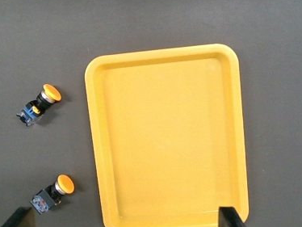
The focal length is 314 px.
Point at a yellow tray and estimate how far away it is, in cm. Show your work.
Pixel: (167, 140)
Edges: (94, 149), (244, 134)
Size in pixels = √((244 − 94)² + (149 − 134)²) = 151 px
Physical size ≈ 26.8 cm
Depth = focal length × physical size ÷ size in pixels = 314 × 26.8 ÷ 151 = 55.7 cm
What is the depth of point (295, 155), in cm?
56.9
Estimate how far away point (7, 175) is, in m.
0.603
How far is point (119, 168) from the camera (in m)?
0.588
